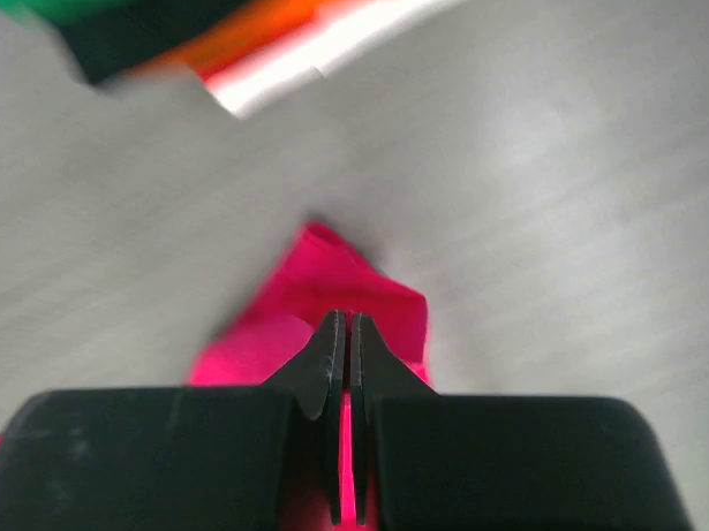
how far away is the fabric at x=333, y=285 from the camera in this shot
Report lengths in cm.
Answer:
Approximately 28.0 centimeters.
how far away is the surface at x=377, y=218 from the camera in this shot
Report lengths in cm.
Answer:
Approximately 27.7 centimeters.
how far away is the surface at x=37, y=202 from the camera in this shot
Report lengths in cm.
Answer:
Approximately 28.6 centimeters.
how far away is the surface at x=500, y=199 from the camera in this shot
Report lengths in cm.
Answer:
Approximately 27.0 centimeters.
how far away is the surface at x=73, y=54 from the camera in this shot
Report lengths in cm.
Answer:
Approximately 16.3 centimeters.
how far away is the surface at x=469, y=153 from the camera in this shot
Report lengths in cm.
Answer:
Approximately 26.3 centimeters.
